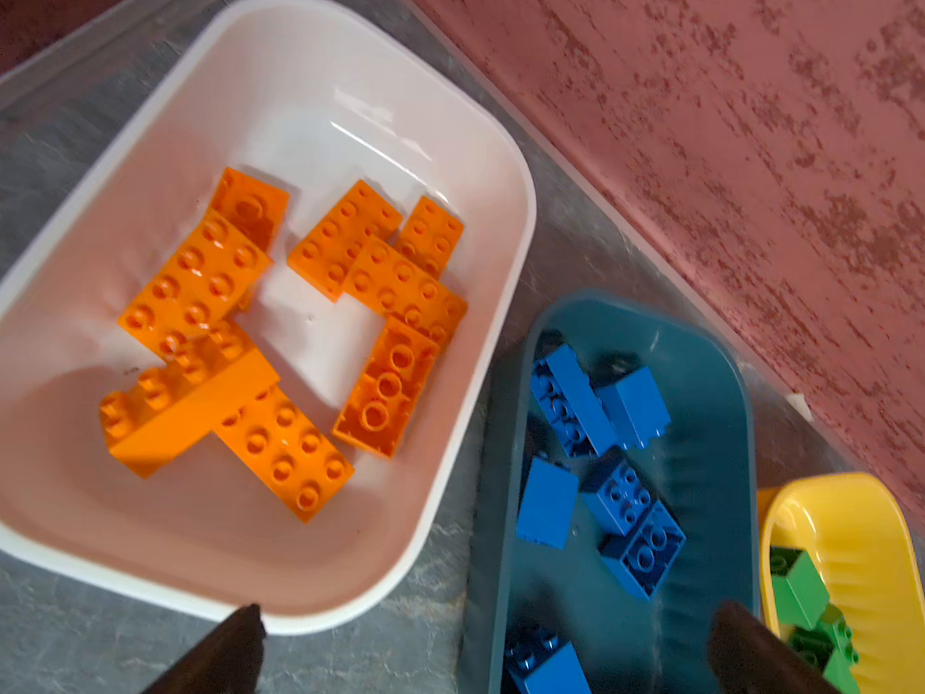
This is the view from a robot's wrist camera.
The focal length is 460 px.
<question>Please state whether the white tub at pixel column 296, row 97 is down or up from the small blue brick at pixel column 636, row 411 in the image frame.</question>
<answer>up</answer>
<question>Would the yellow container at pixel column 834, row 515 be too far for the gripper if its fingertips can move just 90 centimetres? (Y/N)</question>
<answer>N</answer>
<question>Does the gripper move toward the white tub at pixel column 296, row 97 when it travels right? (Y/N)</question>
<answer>N</answer>
